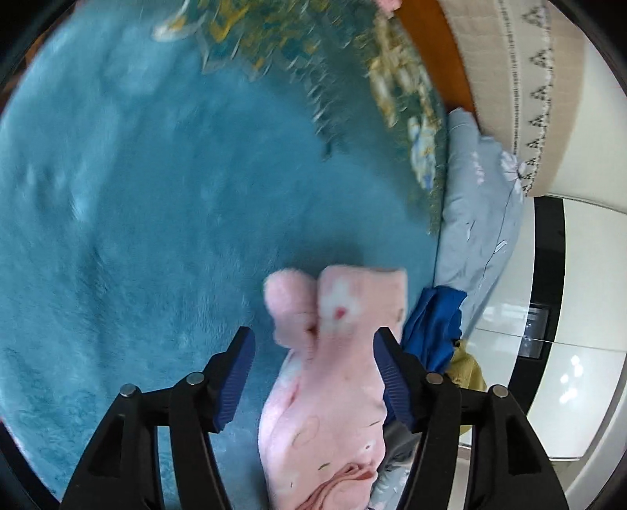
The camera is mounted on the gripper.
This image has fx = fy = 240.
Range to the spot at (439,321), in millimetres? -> 460
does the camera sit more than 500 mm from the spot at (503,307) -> Yes
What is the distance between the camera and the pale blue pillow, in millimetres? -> 693
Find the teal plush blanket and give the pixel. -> (137,216)
